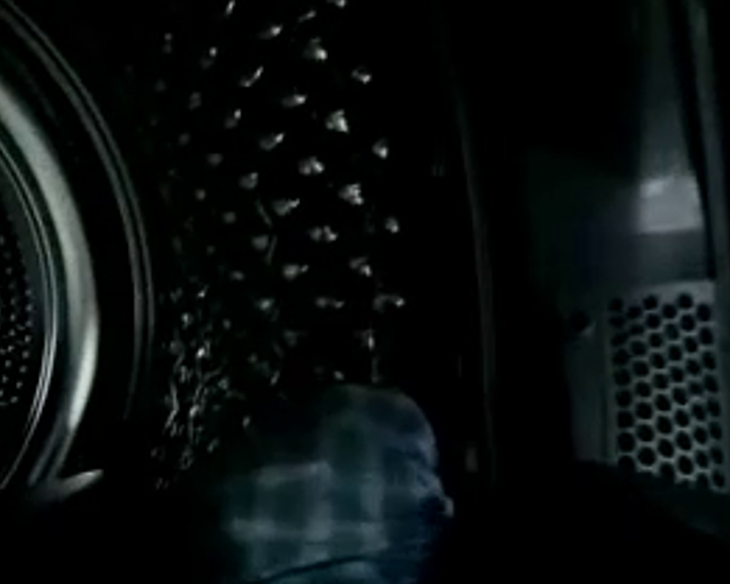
**Question:** closer one? the surface at column 146, row 387 / the surface at column 60, row 174
Answer in a sentence.
**Answer:** It looks like the surface at column 60, row 174 is nearer.

**Question:** how far away is the surface at column 68, row 180 from the camera in this shot
Answer in a sentence.
**Answer:** It's 32.0 centimeters away.

**Question:** Can you tell how far the surface at column 43, row 121 is from the camera? Tell me briefly.
**Answer:** Approximately 29.3 centimeters.

**Question:** What depth would a depth sensor at the camera report for the surface at column 65, row 364? Answer in a sentence.
**Answer:** It's 32.4 centimeters away.

**Question:** Depth reading at the surface at column 132, row 292? Answer in a sentence.
**Answer:** The camera is 36.6 centimeters from the surface at column 132, row 292.

**Question:** i need the depth for the surface at column 138, row 191
Answer in a sentence.
**Answer:** The camera is 34.7 centimeters from the surface at column 138, row 191.

**Question:** How far apart are the surface at column 43, row 121 and the surface at column 68, row 180 in real space, point to point? Tell me briefly.
**Answer:** About 5.7 centimeters apart.

